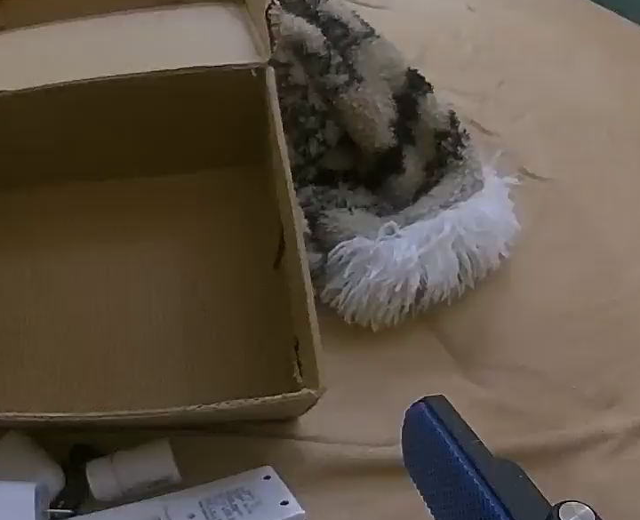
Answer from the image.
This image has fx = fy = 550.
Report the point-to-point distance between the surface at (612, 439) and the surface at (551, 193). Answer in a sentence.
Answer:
Measured point to point, the surface at (612, 439) and the surface at (551, 193) are 24.9 cm apart.
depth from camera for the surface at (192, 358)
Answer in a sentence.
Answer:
In camera coordinates, the surface at (192, 358) has a depth of 31.5 cm.
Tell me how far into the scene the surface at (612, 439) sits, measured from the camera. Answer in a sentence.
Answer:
Seen from the camera, the surface at (612, 439) lies at a depth of 28.7 cm.
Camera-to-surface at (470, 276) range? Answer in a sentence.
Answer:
In camera coordinates, the surface at (470, 276) has a depth of 34.8 cm.
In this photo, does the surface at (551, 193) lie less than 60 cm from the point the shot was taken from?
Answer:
yes
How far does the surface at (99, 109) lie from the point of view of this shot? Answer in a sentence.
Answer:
The camera sees the surface at (99, 109) at a depth of 29.3 cm.
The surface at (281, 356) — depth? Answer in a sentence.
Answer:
The depth at the surface at (281, 356) is 32.2 cm.
